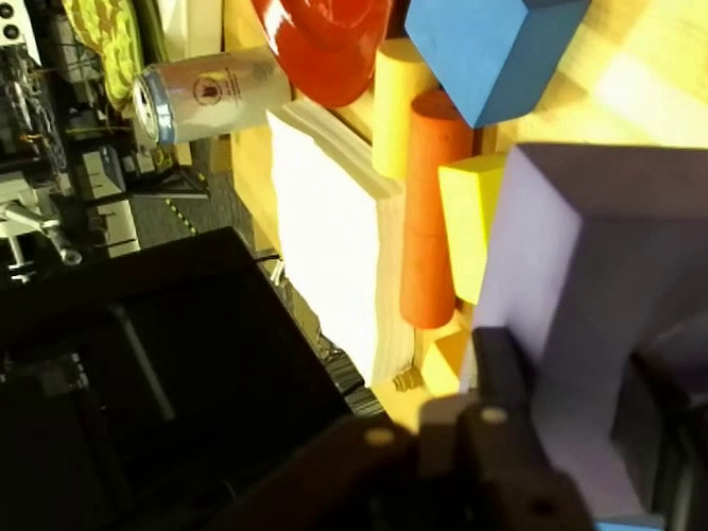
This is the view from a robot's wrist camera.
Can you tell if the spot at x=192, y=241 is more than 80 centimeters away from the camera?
Yep

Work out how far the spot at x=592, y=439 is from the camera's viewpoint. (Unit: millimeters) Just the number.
154

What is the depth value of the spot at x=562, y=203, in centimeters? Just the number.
13.9

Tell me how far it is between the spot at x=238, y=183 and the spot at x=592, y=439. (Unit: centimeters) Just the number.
76.7

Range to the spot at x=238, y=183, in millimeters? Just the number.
890

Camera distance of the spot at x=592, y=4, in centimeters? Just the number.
34.7

